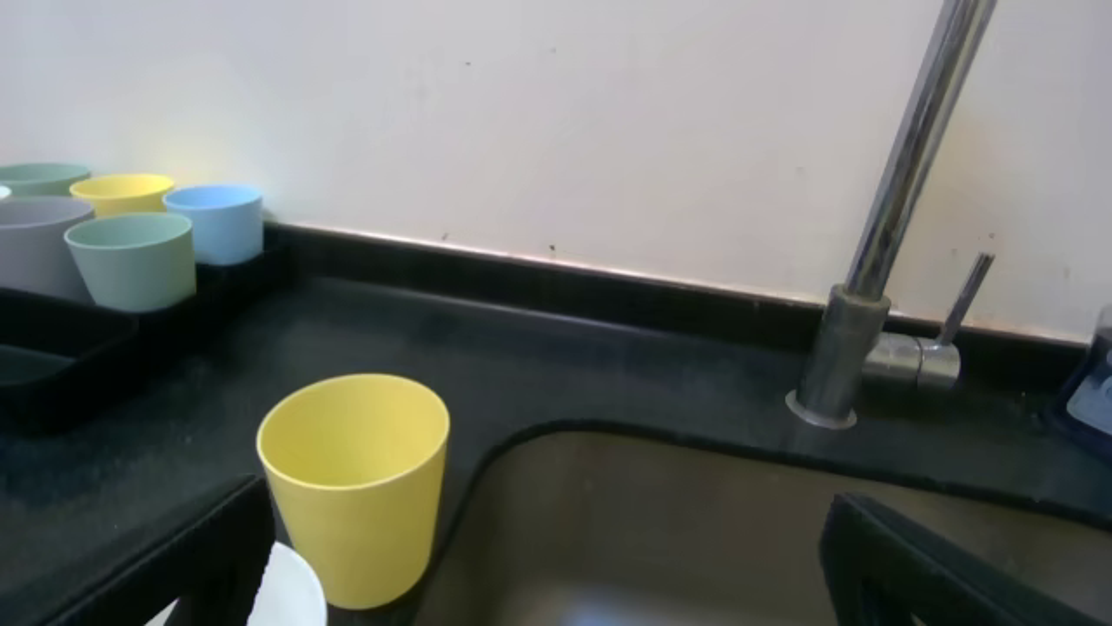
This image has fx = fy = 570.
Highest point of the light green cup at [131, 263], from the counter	8 cm
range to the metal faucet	38 cm
